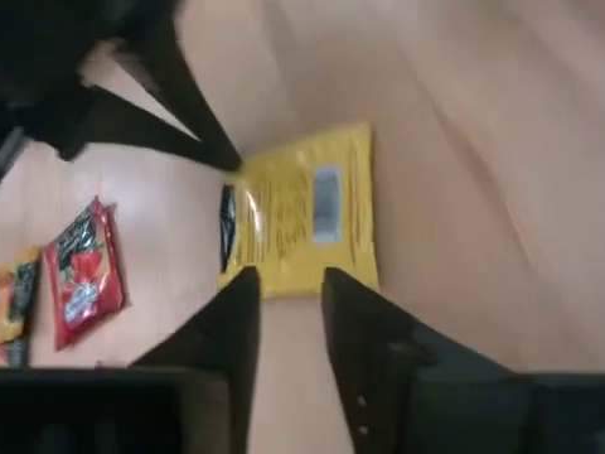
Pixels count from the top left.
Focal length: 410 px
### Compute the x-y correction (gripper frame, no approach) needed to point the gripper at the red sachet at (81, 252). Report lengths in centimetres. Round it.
left: 12; down: 5

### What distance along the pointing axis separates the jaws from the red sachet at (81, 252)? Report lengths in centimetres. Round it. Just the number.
14

